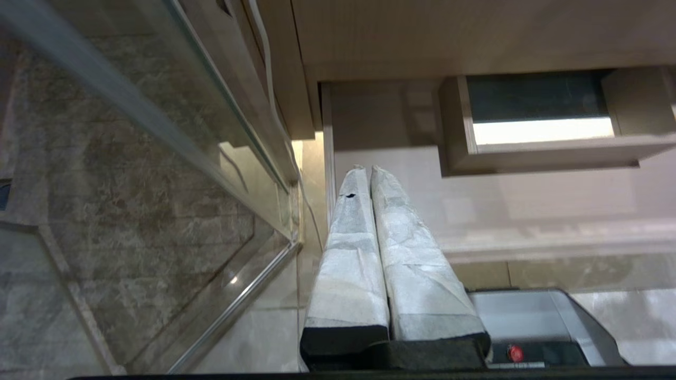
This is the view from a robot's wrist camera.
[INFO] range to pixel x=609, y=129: 58.9 cm.
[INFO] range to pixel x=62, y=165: 71.2 cm.
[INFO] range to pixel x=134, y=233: 68.8 cm.
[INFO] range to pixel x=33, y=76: 75.9 cm.
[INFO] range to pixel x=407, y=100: 59.8 cm.
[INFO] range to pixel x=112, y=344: 64.0 cm.
